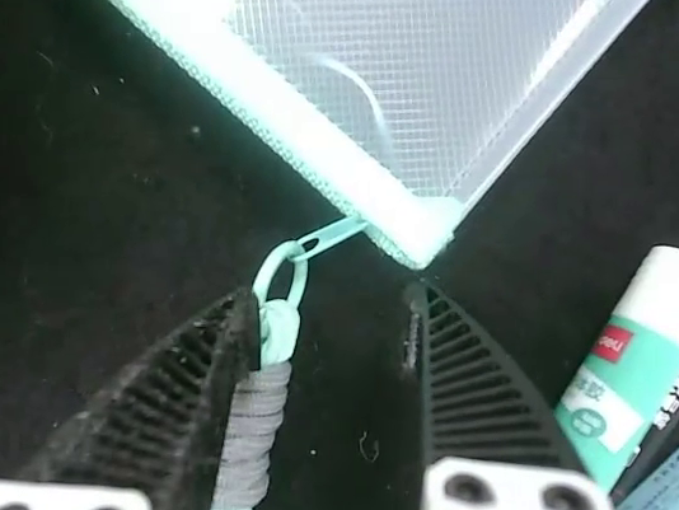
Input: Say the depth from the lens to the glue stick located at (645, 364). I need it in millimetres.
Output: The depth of the glue stick located at (645, 364) is 146 mm.
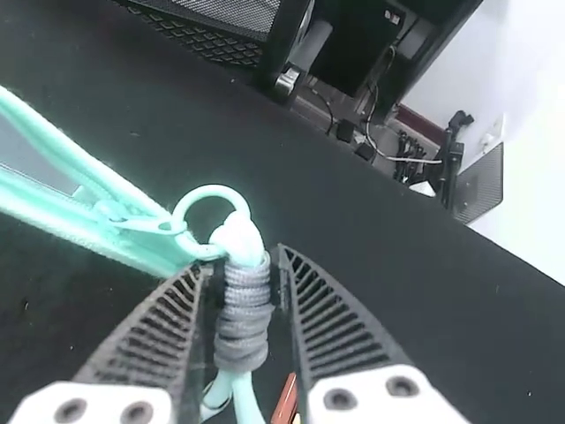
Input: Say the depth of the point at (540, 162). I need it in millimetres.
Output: The depth of the point at (540, 162) is 1054 mm.
